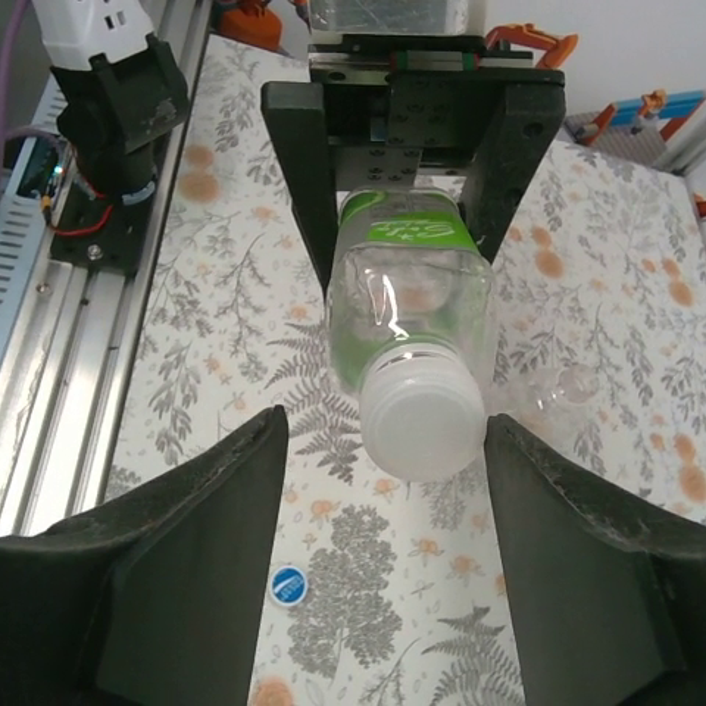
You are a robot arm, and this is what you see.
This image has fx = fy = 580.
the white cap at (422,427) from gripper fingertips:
1.0 cm
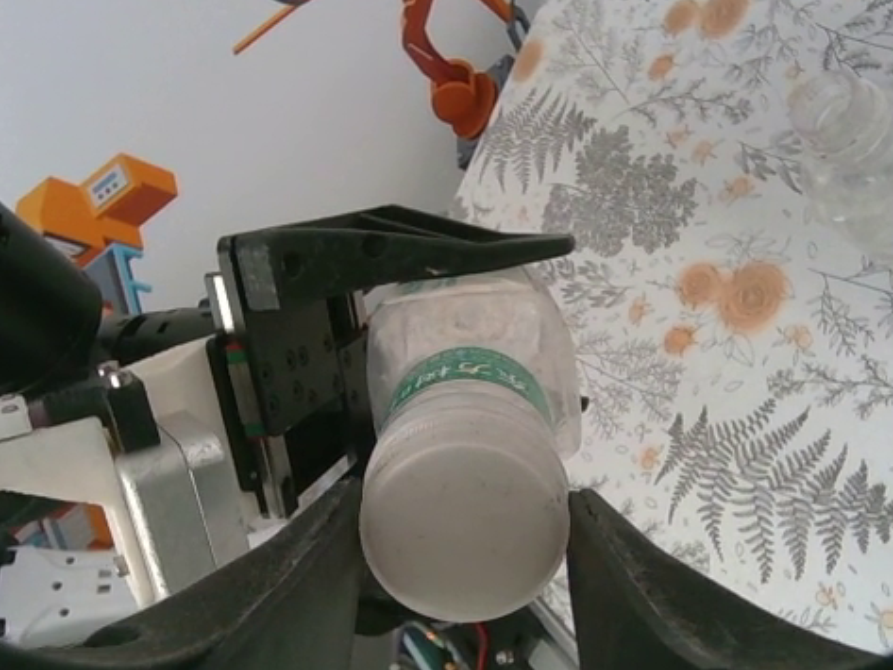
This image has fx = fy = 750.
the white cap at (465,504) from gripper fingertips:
1.5 cm
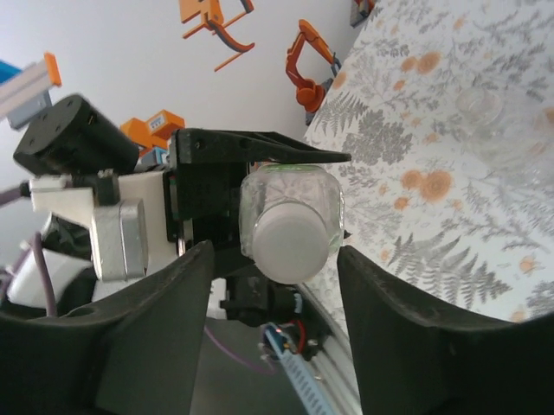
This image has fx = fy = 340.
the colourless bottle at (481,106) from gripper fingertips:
25.0 cm
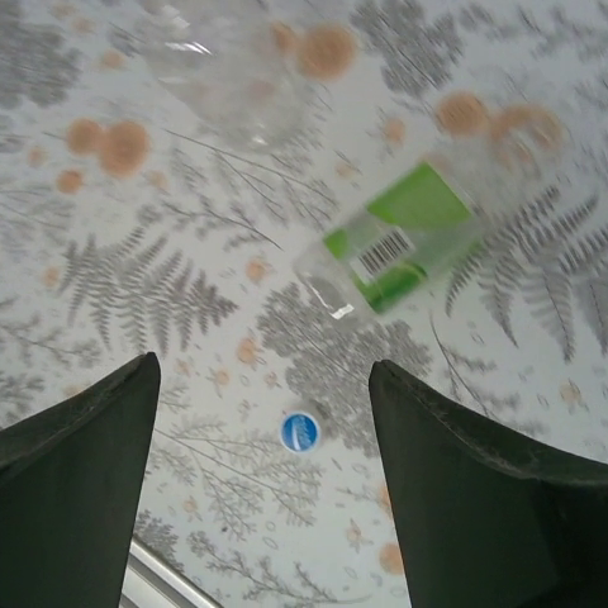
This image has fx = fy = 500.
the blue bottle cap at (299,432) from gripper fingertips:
18.7 cm
